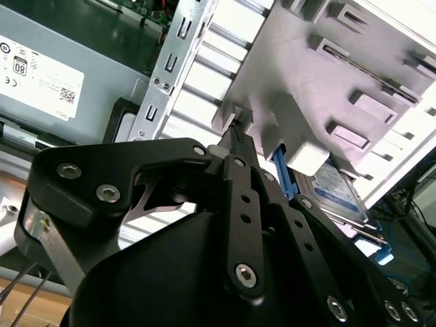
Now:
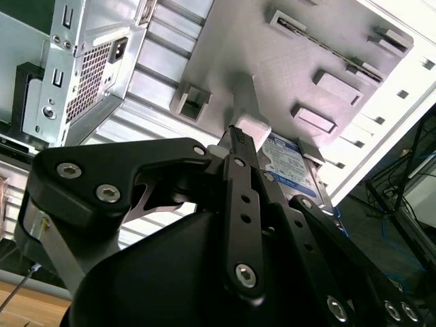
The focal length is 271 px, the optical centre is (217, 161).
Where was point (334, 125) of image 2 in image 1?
[367, 141]
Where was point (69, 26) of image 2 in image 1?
[170, 70]
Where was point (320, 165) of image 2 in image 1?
[354, 179]
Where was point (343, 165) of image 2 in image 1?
[372, 177]
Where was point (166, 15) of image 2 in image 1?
[216, 40]
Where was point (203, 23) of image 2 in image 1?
[249, 47]
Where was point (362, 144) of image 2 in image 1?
[391, 158]
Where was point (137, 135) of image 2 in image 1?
hidden
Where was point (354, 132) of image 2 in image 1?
[385, 147]
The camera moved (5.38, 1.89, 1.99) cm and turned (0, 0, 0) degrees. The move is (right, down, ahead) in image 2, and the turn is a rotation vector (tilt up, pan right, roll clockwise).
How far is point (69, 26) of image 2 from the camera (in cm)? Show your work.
Same point in image 1: (170, 70)
Lens distortion: small
With the camera's turn undone = (170, 70) rotated by (0, 0, 0) degrees = (170, 70)
Disparity in x = 170 - 69 = 101 px
Pixels from centre = 170 - 217 = -47 px
Depth = (focal length × move right - pixels from centre × move ahead) / disparity = (271 × 5.38 - (-47) × 1.99) / 101 = (1457.98 - (-93.53)) / 101 = 1551.51 / 101 = 15.4 cm
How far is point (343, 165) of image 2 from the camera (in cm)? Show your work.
Same point in image 1: (372, 177)
Lens distortion: small
With the camera's turn undone = (372, 177) rotated by (0, 0, 0) degrees = (372, 177)
Disparity in x = 372 - 343 = 29 px
Pixels from centre = 372 - 217 = 155 px
Depth = (focal length × move right - pixels from centre × move ahead) / disparity = (271 × 5.38 - 155 × 1.99) / 29 = (1457.98 - 308.45) / 29 = 1149.53 / 29 = 39.6 cm
